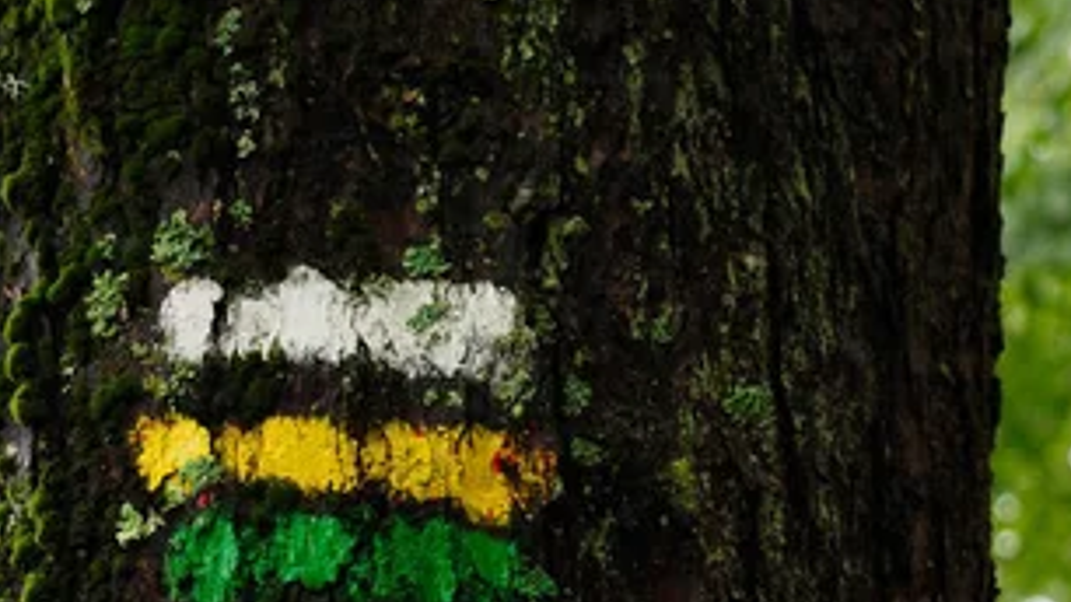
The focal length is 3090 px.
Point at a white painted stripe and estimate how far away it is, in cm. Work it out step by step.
Pixel: (351, 323)
Edge pixels: (159, 316), (519, 330)
Apparent size = sqrt((519 - 159)**2 + (330 - 316)**2) = 360 px
Real size ~ 11.7 cm
Depth = focal length * real size / apparent size = 3090 * 11.7 / 360 = 100.4 cm
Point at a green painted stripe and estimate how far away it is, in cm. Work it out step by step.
Pixel: (358, 565)
Edge pixels: (166, 551), (554, 586)
Apparent size = sqrt((554 - 166)**2 + (586 - 551)**2) = 390 px
Real size ~ 12.4 cm
Depth = focal length * real size / apparent size = 3090 * 12.4 / 390 = 98.2 cm
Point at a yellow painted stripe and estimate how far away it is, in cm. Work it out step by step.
Pixel: (358, 460)
Edge pixels: (134, 442), (554, 477)
Apparent size = sqrt((554 - 134)**2 + (477 - 442)**2) = 421 px
Real size ~ 13.6 cm
Depth = focal length * real size / apparent size = 3090 * 13.6 / 421 = 99.8 cm
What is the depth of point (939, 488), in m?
1.084
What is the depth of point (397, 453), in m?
0.994
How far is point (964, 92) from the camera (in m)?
1.148
